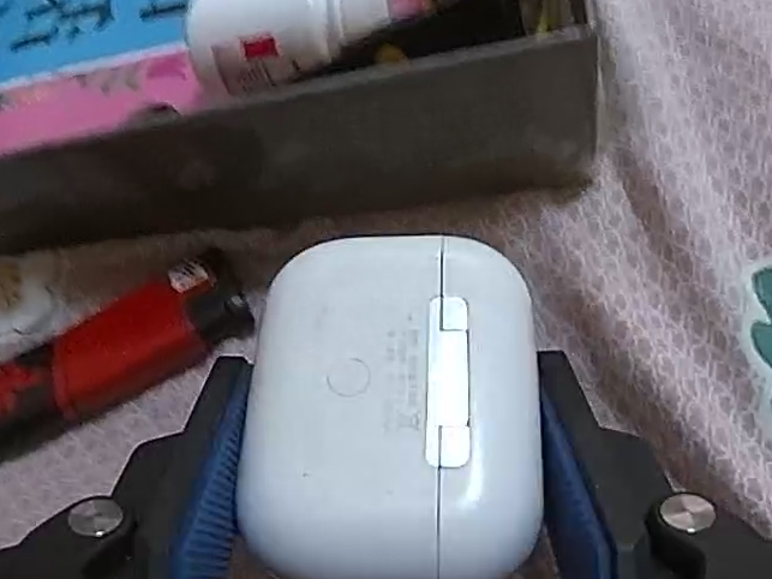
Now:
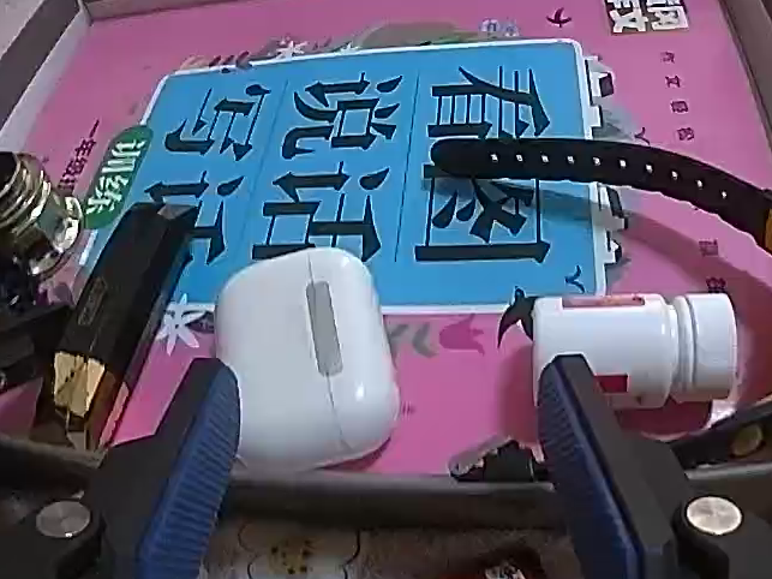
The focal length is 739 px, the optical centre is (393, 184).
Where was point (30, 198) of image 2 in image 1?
out of view
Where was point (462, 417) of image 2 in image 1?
hidden
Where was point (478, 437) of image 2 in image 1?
hidden
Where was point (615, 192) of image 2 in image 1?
out of view
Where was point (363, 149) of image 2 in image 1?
out of view
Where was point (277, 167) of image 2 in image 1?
out of view
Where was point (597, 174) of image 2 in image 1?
out of view
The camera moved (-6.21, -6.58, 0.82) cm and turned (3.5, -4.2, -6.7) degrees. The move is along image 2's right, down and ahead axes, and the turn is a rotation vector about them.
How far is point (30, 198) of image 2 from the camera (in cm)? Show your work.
Same point in image 1: out of view, so can't triangulate
Depth: about 22.4 cm
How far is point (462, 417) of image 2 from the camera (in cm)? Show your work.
Same point in image 1: hidden, so can't triangulate
Depth: about 17.6 cm
